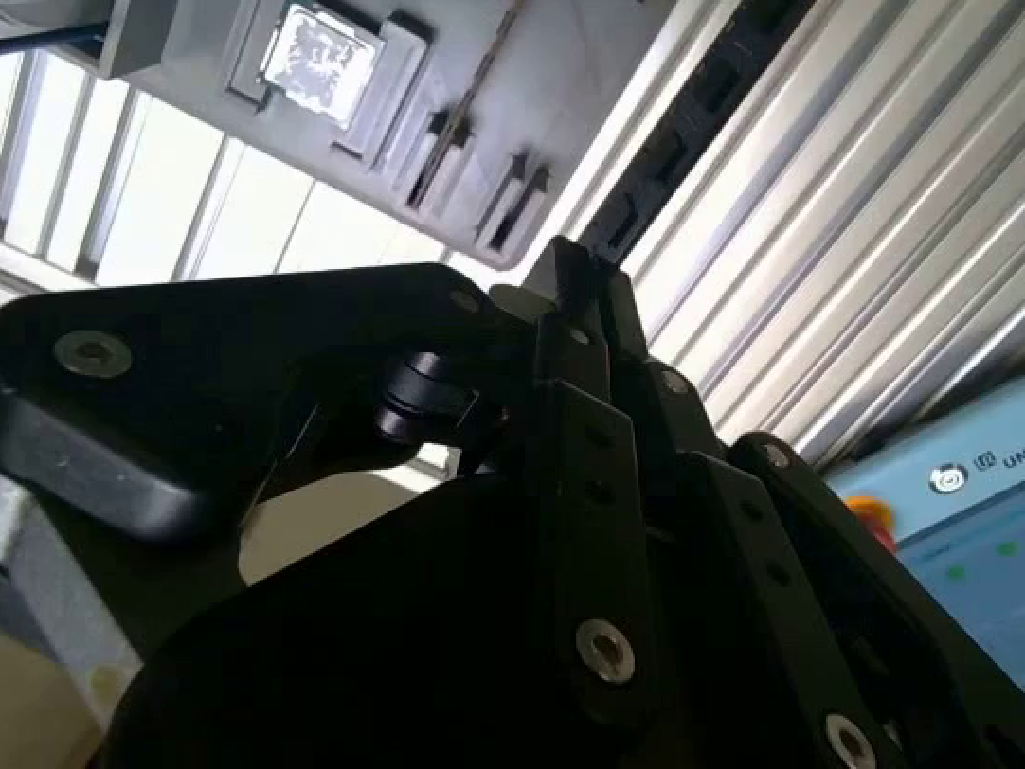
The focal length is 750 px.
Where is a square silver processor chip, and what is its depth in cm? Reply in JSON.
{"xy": [321, 57], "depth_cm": 26.9}
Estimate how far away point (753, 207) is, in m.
0.317
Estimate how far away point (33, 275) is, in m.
0.335
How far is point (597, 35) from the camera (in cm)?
27.6
